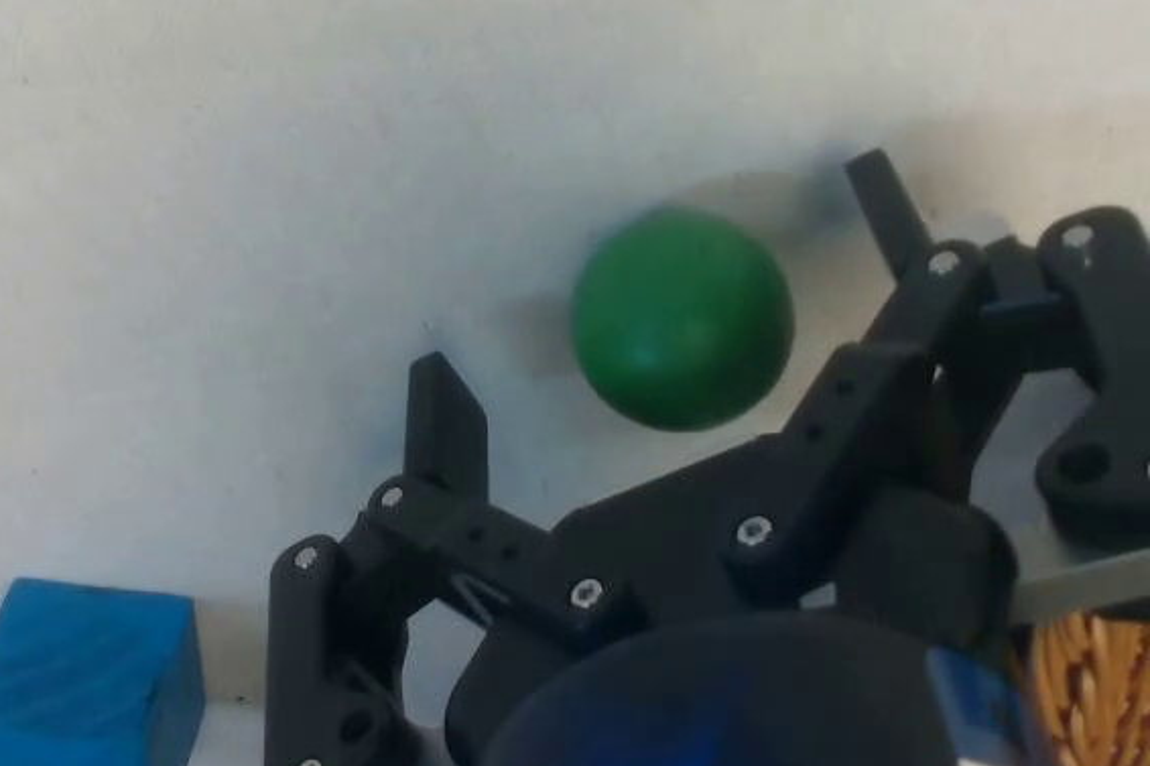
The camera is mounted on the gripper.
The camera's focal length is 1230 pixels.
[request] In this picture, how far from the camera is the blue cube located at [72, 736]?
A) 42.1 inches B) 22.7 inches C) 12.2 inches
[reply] C
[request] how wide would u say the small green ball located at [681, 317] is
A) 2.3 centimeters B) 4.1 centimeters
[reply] B
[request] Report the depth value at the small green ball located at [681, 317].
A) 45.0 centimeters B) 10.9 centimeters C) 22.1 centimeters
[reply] C
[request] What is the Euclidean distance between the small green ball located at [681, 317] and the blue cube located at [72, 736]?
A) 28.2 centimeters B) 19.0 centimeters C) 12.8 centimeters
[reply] B
